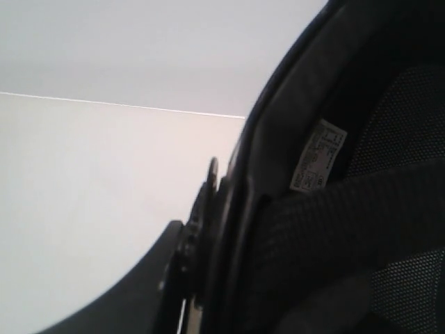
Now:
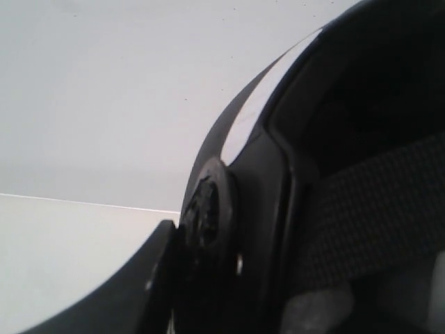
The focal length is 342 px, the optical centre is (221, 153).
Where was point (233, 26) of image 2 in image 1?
out of view
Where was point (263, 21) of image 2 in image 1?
out of view
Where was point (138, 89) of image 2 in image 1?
out of view
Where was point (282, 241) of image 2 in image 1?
on the gripper
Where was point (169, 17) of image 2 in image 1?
out of view
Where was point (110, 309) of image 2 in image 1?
on the gripper
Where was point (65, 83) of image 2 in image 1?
out of view
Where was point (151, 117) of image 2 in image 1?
out of view
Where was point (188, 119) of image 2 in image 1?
out of view
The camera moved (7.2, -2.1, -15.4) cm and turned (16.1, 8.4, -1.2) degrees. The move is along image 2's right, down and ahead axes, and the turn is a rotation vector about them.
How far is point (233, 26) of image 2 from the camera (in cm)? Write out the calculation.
Same point in image 1: out of view, so can't triangulate
Depth by eye ~ 51.8 cm
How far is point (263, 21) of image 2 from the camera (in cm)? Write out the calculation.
Same point in image 1: out of view, so can't triangulate
Depth by eye ~ 50.4 cm
